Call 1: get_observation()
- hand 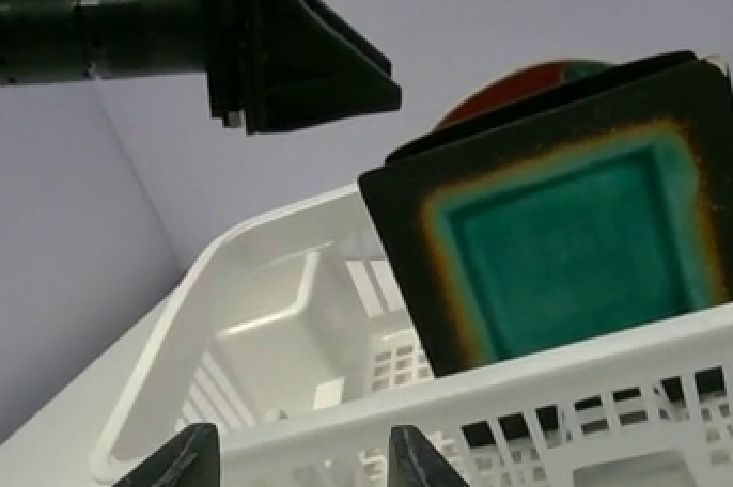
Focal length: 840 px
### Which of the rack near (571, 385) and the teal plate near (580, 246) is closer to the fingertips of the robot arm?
rack

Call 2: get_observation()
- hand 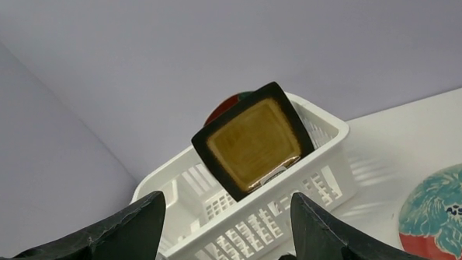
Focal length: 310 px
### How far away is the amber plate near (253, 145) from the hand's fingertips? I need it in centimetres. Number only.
44.9

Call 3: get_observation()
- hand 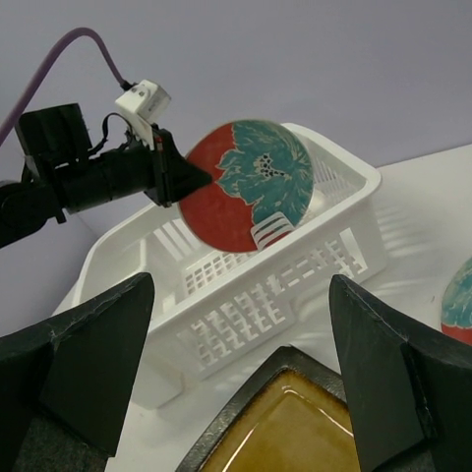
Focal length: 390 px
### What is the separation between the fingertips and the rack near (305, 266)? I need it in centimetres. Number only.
29.3

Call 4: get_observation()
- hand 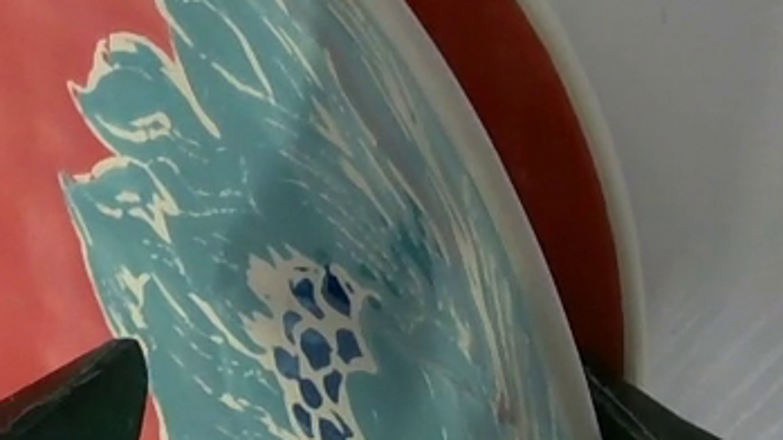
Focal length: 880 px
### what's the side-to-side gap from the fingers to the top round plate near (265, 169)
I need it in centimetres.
left by 1.3

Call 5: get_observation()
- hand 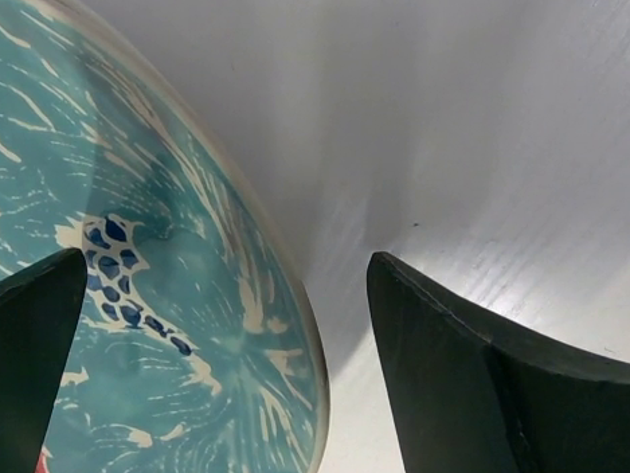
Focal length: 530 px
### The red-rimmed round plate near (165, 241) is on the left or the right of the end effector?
left

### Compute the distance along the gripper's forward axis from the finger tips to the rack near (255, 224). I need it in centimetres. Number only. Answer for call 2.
16.1

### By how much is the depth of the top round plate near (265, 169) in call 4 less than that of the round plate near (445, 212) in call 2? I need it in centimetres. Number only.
26.5

